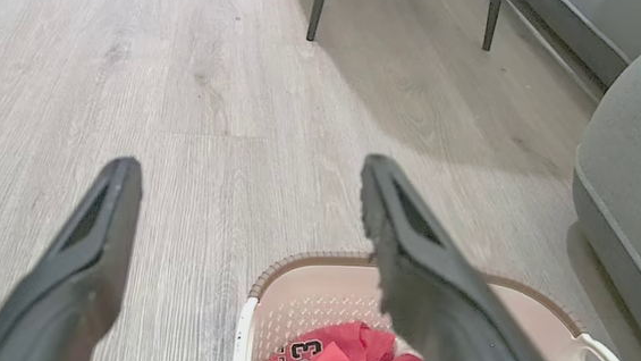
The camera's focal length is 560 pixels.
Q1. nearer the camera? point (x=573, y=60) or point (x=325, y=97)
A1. point (x=325, y=97)

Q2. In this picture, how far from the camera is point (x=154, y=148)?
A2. 80.2 centimetres

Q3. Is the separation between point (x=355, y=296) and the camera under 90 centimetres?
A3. yes

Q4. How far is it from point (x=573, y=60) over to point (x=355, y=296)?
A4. 89.0 centimetres

